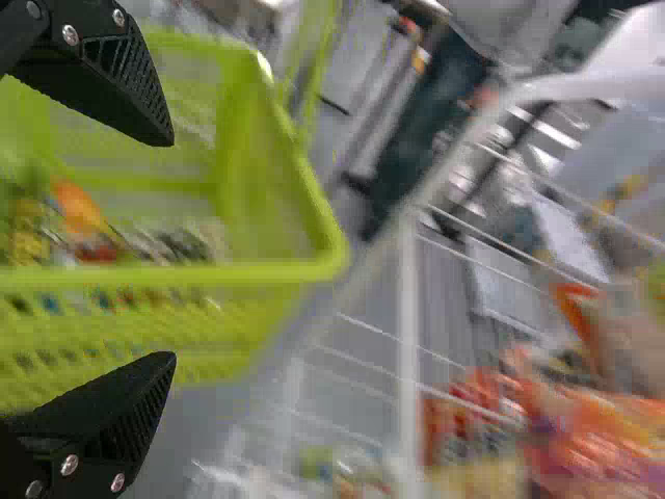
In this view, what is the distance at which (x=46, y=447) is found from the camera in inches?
3.52

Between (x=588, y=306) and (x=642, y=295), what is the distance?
5.1cm

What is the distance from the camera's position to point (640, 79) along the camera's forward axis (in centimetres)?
30.6

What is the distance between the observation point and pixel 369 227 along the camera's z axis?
218.2 centimetres

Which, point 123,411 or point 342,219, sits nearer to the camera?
point 123,411

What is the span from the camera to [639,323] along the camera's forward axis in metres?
0.329

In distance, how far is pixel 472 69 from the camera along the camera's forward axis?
1.634 metres

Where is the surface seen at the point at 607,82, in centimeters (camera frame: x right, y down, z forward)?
(20.3, -12.4, 30.4)

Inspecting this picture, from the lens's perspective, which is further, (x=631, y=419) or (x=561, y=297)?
(x=561, y=297)

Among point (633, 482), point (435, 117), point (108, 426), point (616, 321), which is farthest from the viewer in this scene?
point (435, 117)

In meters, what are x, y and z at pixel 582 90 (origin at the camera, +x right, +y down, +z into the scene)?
(0.184, -0.118, 0.305)

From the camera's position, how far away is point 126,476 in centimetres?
11.0

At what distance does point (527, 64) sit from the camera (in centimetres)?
151.1

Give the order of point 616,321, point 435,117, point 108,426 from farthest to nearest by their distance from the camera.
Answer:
point 435,117 → point 616,321 → point 108,426

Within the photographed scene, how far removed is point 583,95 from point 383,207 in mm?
1852

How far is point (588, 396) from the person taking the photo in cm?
27.7

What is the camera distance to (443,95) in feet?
5.694

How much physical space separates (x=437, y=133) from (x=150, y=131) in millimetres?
1844

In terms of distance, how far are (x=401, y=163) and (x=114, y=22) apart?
194.7 centimetres

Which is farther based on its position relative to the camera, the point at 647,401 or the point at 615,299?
the point at 615,299

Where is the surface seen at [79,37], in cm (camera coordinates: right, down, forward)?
(-7.0, -5.7, 11.0)

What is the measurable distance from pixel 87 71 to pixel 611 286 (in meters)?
0.416
